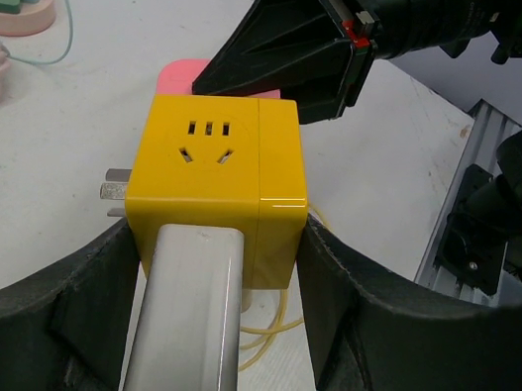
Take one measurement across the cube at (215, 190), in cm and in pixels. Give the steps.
True size ≈ 5.7 cm
Edge pixels: (127, 187), (306, 195)
Size in the image = √((306 - 127)² + (195 - 187)²) = 179 px
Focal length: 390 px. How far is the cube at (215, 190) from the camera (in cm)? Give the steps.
Depth = focal length × true size / size in the image = 390 × 5.7 / 179 = 12.4 cm
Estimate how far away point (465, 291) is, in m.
0.42
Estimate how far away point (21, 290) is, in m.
0.08
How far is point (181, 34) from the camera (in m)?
0.55
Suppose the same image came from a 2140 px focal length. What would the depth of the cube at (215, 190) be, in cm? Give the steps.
Depth = focal length × true size / size in the image = 2140 × 5.7 / 179 = 68.1 cm
